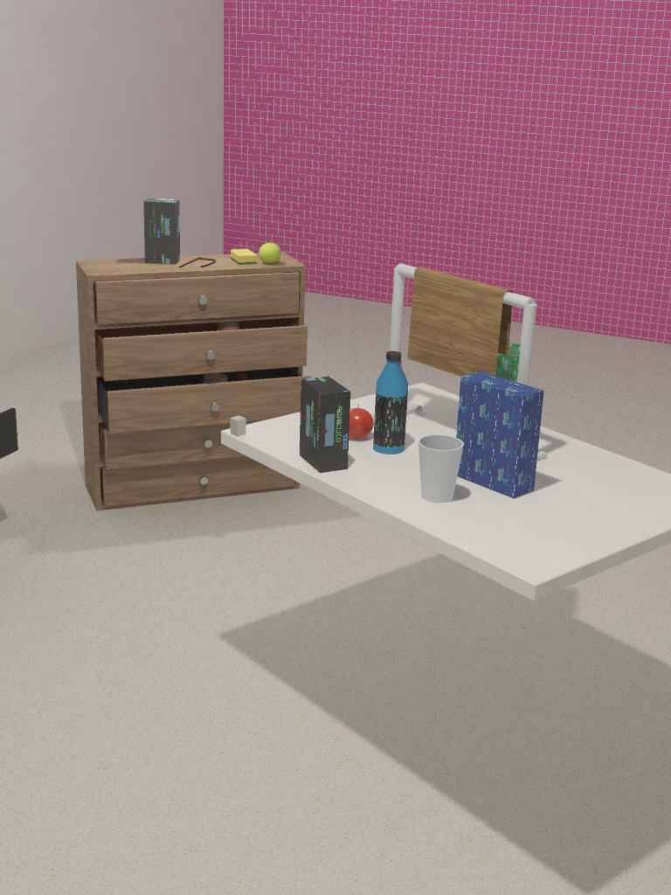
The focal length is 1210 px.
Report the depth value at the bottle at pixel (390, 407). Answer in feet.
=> That's 7.9 ft.
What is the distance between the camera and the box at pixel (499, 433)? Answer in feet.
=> Roughly 7.3 ft.
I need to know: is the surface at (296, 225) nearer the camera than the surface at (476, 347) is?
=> Nope.
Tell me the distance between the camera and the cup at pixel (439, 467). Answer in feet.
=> The cup at pixel (439, 467) sits about 7.2 ft away.
